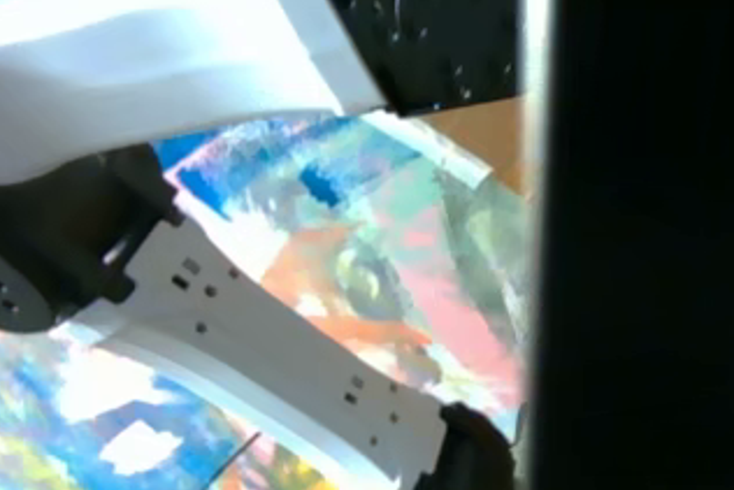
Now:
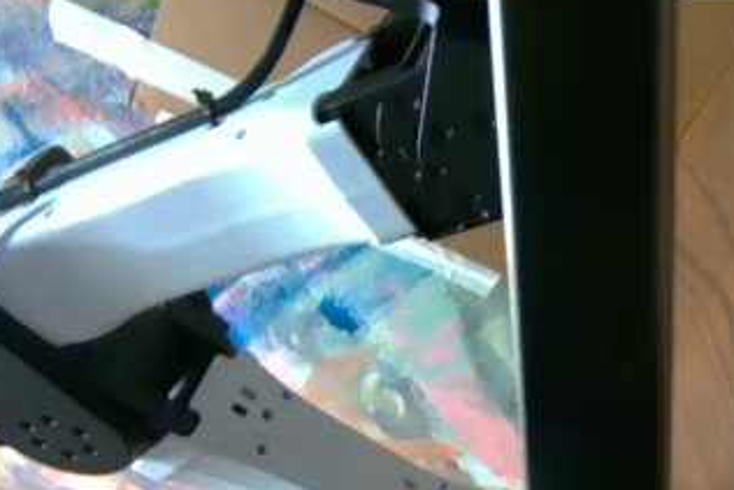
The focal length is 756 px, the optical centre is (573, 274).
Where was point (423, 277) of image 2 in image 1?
[412, 159]
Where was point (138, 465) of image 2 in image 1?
[64, 328]
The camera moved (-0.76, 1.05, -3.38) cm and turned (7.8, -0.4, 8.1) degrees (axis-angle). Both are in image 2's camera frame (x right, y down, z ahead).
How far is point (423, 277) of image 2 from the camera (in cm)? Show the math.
Same point in image 1: (412, 159)
Lens distortion: small
With the camera's turn undone = (412, 159) rotated by (-7.8, 0.4, -8.1) degrees = (412, 286)
Shift in x = 412 - 423 = -11 px
Pixels from centre = 412 - 573 = -161 px
Depth = (focal length * move right - pixels from centre * move ahead) / shift = (756 * (-0.76) - (-161) * (-3.38)) / (-11) = (-574.56 - 544.18) / (-11) = -1118.74 / (-11) = 101.7 cm
